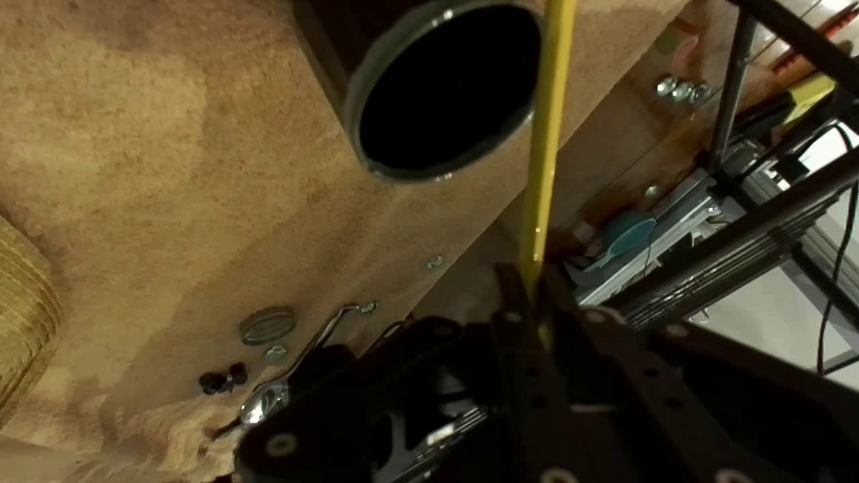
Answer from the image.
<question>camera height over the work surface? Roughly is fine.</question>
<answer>18 cm</answer>
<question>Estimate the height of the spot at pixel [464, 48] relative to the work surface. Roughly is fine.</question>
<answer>6 cm</answer>
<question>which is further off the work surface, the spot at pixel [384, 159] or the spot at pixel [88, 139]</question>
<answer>the spot at pixel [384, 159]</answer>
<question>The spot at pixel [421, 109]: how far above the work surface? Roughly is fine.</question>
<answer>6 cm</answer>
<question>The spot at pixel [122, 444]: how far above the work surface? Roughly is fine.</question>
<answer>2 cm</answer>
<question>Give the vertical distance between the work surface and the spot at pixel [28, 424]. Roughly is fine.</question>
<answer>2 cm</answer>
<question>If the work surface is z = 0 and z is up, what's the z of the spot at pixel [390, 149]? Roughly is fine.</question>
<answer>8 cm</answer>
